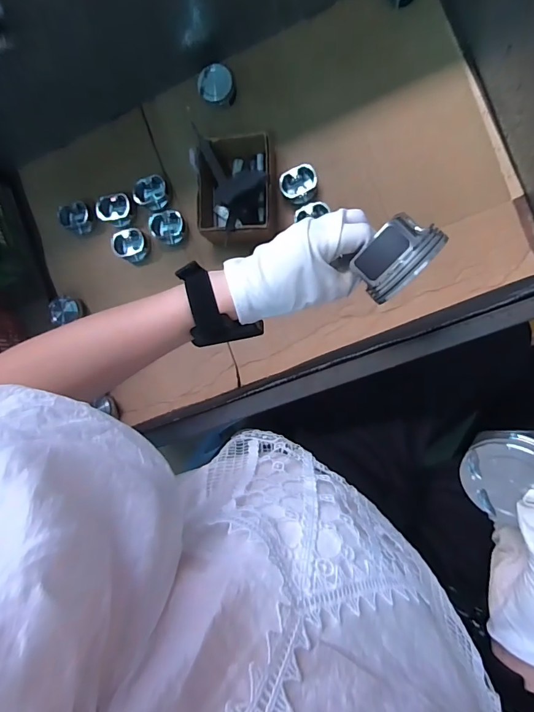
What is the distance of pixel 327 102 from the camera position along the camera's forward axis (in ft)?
3.173

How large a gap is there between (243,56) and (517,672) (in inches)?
43.74

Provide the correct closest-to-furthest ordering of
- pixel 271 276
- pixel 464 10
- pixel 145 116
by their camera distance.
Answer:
pixel 271 276 < pixel 464 10 < pixel 145 116

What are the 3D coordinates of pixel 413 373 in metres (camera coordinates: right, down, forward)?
(0.197, 0.024, 0.533)

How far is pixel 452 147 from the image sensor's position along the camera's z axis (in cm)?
81.8

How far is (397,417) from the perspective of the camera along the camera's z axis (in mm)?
523

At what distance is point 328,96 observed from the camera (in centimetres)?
95.9

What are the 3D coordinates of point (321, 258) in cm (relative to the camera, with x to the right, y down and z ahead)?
(4.3, -7.8, 31.7)

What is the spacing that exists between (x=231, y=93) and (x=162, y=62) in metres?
0.152

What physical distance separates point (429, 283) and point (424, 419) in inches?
15.97

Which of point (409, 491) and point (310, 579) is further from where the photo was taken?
point (409, 491)

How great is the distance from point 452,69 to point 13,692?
1118 millimetres

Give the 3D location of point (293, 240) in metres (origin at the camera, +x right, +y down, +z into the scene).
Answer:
(0.021, -0.094, 0.325)

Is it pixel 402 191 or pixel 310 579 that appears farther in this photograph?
pixel 402 191

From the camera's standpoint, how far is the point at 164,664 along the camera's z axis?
0.146 m

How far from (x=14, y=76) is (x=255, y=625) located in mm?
949

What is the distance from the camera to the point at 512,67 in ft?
2.273

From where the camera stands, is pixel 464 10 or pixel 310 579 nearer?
pixel 310 579

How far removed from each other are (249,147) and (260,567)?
2.940 ft

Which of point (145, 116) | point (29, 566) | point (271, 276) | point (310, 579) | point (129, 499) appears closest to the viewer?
point (29, 566)

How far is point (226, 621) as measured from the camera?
17.3 cm

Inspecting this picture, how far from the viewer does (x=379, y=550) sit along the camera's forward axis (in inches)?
10.86

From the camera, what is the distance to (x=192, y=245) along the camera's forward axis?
94.7cm
